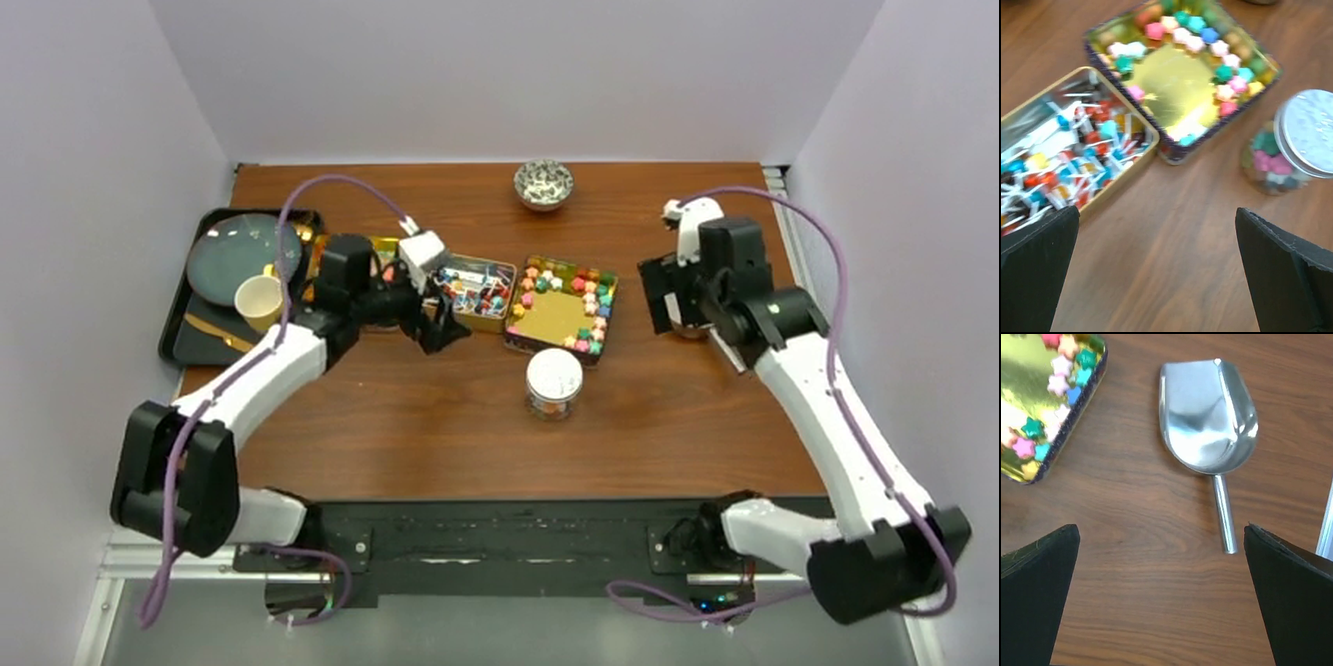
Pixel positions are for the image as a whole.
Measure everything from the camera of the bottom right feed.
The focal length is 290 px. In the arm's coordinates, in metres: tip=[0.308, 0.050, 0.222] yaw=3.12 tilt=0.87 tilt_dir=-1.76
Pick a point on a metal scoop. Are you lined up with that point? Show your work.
Metal scoop: at (1208, 426)
Where the gripper would land, going straight down: (1127, 506)
Gap right in the picture ≈ 0.097 m
Gap up in the picture ≈ 0.101 m
Picture right, in the arm's axes = (cos(yaw), sin(yaw)) = (cos(3.12), sin(3.12)) = (-1.000, 0.022)
Picture up, in the arm's axes = (-sin(yaw), cos(yaw)) = (-0.022, -1.000)
Move = gap right × picture right + gap up × picture up = 0.097 × (-1.000, 0.022) + 0.101 × (-0.022, -1.000) = (-0.099, -0.099) m
Target = tip + move = (0.308, 0.050) + (-0.099, -0.099) = (0.209, -0.049) m
Length of the move = √((-0.099)² + (-0.099)²) = 0.140 m
Lined up (within 0.02 m)? 0.140 ≥ 0.02, so no
